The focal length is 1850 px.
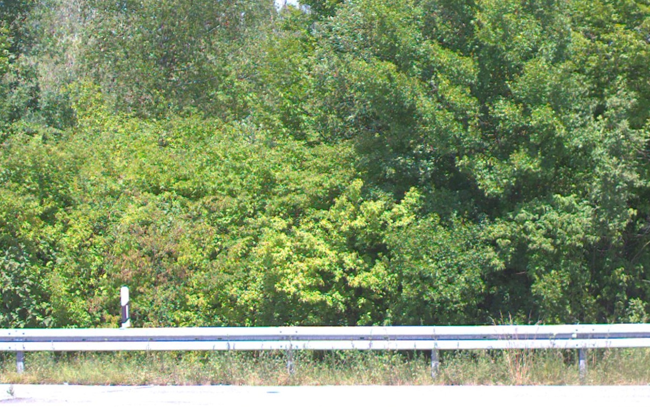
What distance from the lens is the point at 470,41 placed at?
27179 mm

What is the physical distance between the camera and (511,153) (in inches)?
1079

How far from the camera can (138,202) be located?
98.1 ft

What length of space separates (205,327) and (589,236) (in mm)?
5935

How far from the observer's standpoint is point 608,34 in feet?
92.9

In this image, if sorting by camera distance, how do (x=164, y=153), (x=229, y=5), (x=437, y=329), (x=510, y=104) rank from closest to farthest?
(x=437, y=329) < (x=510, y=104) < (x=164, y=153) < (x=229, y=5)

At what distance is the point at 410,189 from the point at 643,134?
364 centimetres

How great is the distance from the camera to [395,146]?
27.9 meters

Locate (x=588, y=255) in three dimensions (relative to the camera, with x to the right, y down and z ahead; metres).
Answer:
(4.06, 0.79, 28.51)

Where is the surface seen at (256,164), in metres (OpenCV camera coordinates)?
(-1.13, -0.64, 30.47)

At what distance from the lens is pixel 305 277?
27221 millimetres

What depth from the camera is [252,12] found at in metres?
39.4

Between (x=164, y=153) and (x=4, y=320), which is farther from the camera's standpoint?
(x=164, y=153)

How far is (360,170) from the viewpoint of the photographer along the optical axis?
1112 inches

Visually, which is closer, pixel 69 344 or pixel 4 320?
pixel 69 344

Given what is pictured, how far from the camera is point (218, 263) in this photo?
28350 mm

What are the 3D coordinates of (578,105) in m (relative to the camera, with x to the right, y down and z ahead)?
(3.59, -1.38, 26.26)

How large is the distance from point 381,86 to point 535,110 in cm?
230

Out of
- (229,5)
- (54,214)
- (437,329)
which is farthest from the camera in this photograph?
(229,5)

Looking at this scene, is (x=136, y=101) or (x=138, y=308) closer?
(x=138, y=308)

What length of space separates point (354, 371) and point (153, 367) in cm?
287

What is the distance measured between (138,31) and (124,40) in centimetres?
184

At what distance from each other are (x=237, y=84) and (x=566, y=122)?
12.5 m
